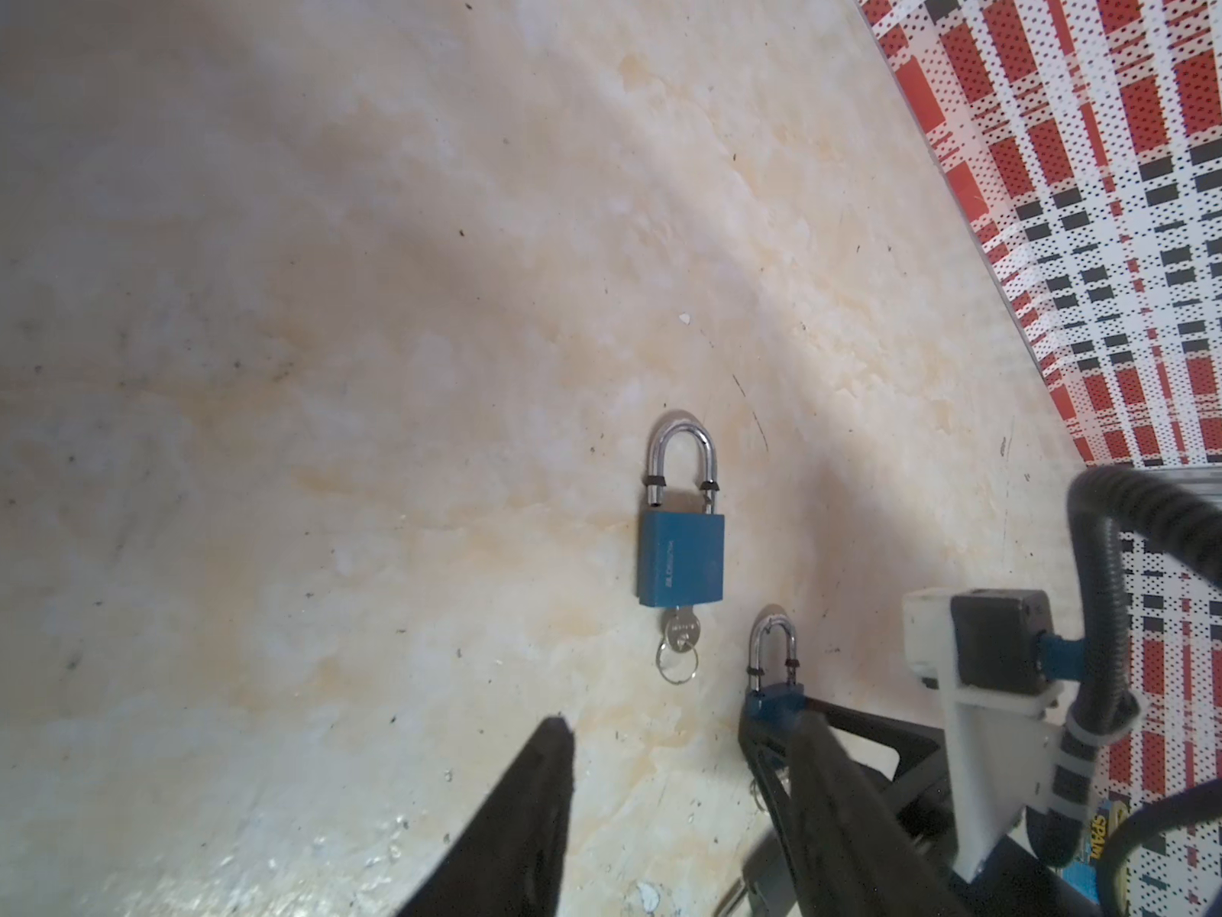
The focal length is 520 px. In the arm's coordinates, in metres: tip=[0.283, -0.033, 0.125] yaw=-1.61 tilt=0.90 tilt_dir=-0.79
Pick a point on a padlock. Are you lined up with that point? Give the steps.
Padlock: at (682, 539)
Where the gripper would land if it went straight down: (459, 649)
Offset right in the picture ≈ 0.088 m
Offset up in the picture ≈ 0.035 m
Picture right, in the arm's axes = (cos(yaw), sin(yaw)) = (cos(-1.61), sin(-1.61)) = (-0.039, -0.999)
Picture up, in the arm's axes = (-sin(yaw), cos(yaw)) = (0.999, -0.039)
Move = offset right · picture right + offset up · picture up = 0.088 · (-0.039, -0.999) + 0.035 · (0.999, -0.039) = (0.032, -0.089) m
Goal = tip + move = (0.283, -0.033) + (0.032, -0.089) = (0.315, -0.122) m
Length of the move = √(0.032² + (-0.089)²) = 0.095 m
Lined up (within 0.02 m)? 0.095 ≥ 0.02, so no
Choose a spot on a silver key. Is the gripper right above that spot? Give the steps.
Silver key: at (682, 625)
Where the gripper would land if it went straight down: (459, 649)
Offset right in the picture ≈ 0.097 m
Offset up in the picture ≈ -0.001 m
Picture right, in the arm's axes = (cos(yaw), sin(yaw)) = (cos(-1.61), sin(-1.61)) = (-0.039, -0.999)
Picture up, in the arm's axes = (-sin(yaw), cos(yaw)) = (0.999, -0.039)
Move = offset right · picture right + offset up · picture up = 0.097 · (-0.039, -0.999) + (-0.001) · (0.999, -0.039) = (-0.005, -0.097) m
Goal = tip + move = (0.283, -0.033) + (-0.005, -0.097) = (0.278, -0.130) m
Length of the move = √((-0.005)² + (-0.097)²) = 0.097 m
Lined up (within 0.02 m)? 0.097 ≥ 0.02, so no
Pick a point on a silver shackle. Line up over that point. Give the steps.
Silver shackle: at (682, 425)
Where the gripper would land if it went straight down: (459, 649)
Offset right in the picture ≈ 0.097 m
Offset up in the picture ≈ 0.086 m
Picture right, in the arm's axes = (cos(yaw), sin(yaw)) = (cos(-1.61), sin(-1.61)) = (-0.039, -0.999)
Picture up, in the arm's axes = (-sin(yaw), cos(yaw)) = (0.999, -0.039)
Move = offset right · picture right + offset up · picture up = 0.097 · (-0.039, -0.999) + 0.086 · (0.999, -0.039) = (0.082, -0.100) m
Goal = tip + move = (0.283, -0.033) + (0.082, -0.100) = (0.365, -0.133) m
Length of the move = √(0.082² + (-0.100)²) = 0.129 m
Lined up before moving (within 0.02 m)? 0.129 ≥ 0.02, so no
